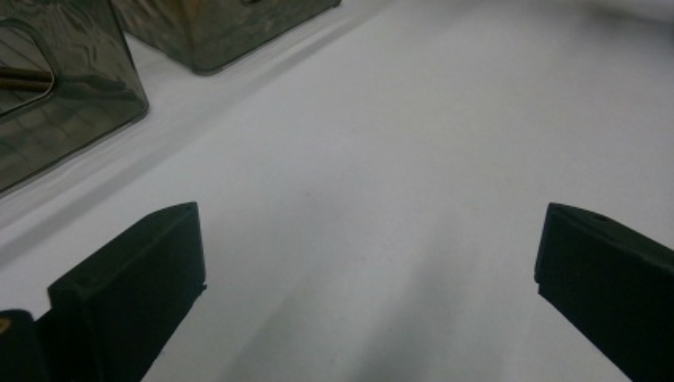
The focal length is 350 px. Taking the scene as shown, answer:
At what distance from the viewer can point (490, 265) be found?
149 mm

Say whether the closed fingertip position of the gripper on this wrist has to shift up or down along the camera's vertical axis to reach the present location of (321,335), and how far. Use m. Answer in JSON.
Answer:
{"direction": "down", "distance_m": 0.044}

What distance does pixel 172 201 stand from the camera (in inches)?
5.93

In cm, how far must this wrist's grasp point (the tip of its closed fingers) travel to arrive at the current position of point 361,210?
4.6

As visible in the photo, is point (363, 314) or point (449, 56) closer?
point (363, 314)

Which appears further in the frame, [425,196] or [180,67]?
[180,67]

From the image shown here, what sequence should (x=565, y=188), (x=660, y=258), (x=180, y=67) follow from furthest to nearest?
(x=180, y=67) → (x=565, y=188) → (x=660, y=258)

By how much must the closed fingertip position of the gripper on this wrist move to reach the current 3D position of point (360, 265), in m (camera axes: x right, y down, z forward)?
(0.000, 0.023, 0.028)

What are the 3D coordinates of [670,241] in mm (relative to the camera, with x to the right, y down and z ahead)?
(164, 25, 169)

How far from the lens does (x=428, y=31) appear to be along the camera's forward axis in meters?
0.277

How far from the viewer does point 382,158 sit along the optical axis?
7.14 inches

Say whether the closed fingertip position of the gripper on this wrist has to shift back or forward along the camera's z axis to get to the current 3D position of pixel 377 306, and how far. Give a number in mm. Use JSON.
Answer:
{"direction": "forward", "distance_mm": 19}

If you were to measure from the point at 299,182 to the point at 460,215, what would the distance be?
0.256 feet

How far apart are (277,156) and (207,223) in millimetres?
49

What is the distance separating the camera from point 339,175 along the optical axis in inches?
6.71

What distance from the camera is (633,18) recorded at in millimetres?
343

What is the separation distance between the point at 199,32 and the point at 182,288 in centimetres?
15.9

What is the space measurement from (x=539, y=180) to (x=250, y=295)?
15.9 centimetres

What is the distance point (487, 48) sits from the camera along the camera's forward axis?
27.1 cm

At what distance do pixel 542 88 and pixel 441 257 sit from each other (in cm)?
17.2

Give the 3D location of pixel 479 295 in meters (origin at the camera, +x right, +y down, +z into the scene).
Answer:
(0.058, 0.042, 0.140)

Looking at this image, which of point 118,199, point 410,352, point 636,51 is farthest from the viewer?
point 636,51

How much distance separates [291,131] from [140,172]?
0.248ft

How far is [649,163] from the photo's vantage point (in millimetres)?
205

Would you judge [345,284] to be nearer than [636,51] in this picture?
Yes

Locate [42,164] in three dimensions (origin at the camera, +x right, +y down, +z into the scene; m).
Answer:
(-0.128, -0.011, 0.149)

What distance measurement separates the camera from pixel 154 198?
150 millimetres
